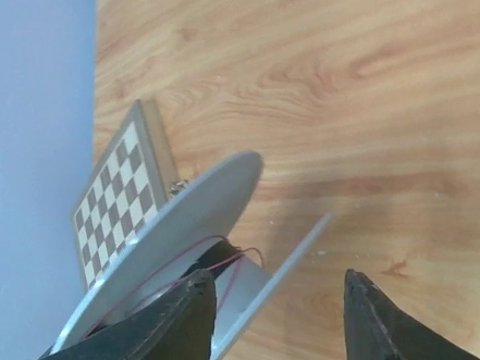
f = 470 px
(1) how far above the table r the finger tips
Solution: 19.4 cm
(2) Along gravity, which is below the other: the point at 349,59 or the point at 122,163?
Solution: the point at 349,59
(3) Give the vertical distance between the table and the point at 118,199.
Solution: 2.6 cm
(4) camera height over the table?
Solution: 29.4 cm
